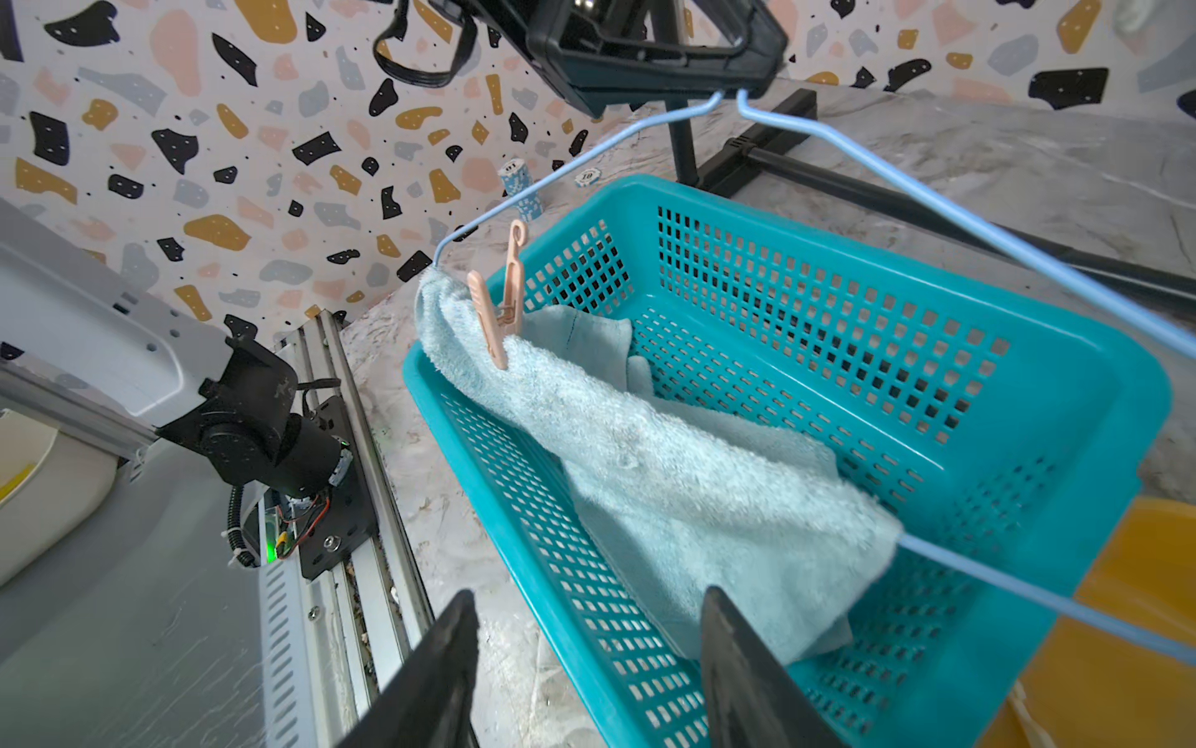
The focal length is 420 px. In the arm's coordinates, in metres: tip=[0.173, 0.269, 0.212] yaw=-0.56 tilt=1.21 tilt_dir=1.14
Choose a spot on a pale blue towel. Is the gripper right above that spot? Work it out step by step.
Pale blue towel: pixel (732, 510)
Going straight down, the gripper lands at: (688, 697)
Error right in the image: about 0.036 m
Error up in the image: about 0.044 m
Image right, in the arm's axes = (cos(yaw), sin(yaw)) = (cos(-0.56), sin(-0.56)) = (0.847, -0.531)
Image up, in the arm's axes = (-sin(yaw), cos(yaw)) = (0.531, 0.847)
Move = error right * image right + error up * image up = 0.036 * (0.847, -0.531) + 0.044 * (0.531, 0.847) = (0.054, 0.018) m
Goal = tip + move = (0.173, 0.269) + (0.054, 0.018) = (0.227, 0.287) m
Distance to move = sqrt(0.054^2 + 0.018^2) = 0.057 m
Lined up (within 0.02 m)? 0.057 >= 0.02, so no
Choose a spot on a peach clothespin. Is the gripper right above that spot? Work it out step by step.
Peach clothespin: pixel (504, 323)
Going straight down, the gripper lands at: (688, 697)
Error right in the image: about -0.066 m
Error up in the image: about 0.152 m
Image right, in the arm's axes = (cos(yaw), sin(yaw)) = (cos(-0.56), sin(-0.56)) = (0.847, -0.531)
Image up, in the arm's axes = (-sin(yaw), cos(yaw)) = (0.531, 0.847)
Move = error right * image right + error up * image up = -0.066 * (0.847, -0.531) + 0.152 * (0.531, 0.847) = (0.025, 0.164) m
Goal = tip + move = (0.173, 0.269) + (0.025, 0.164) = (0.198, 0.433) m
Distance to move = sqrt(0.025^2 + 0.164^2) = 0.166 m
Lined up (within 0.02 m)? 0.166 >= 0.02, so no
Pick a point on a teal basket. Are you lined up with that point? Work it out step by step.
Teal basket: pixel (986, 409)
Going straight down, the gripper lands at: (688, 697)
Error right in the image: about 0.179 m
Error up in the image: about 0.114 m
Image right, in the arm's axes = (cos(yaw), sin(yaw)) = (cos(-0.56), sin(-0.56)) = (0.847, -0.531)
Image up, in the arm's axes = (-sin(yaw), cos(yaw)) = (0.531, 0.847)
Move = error right * image right + error up * image up = 0.179 * (0.847, -0.531) + 0.114 * (0.531, 0.847) = (0.212, 0.002) m
Goal = tip + move = (0.173, 0.269) + (0.212, 0.002) = (0.385, 0.271) m
Distance to move = sqrt(0.212^2 + 0.002^2) = 0.212 m
Lined up (within 0.02 m)? 0.212 >= 0.02, so no
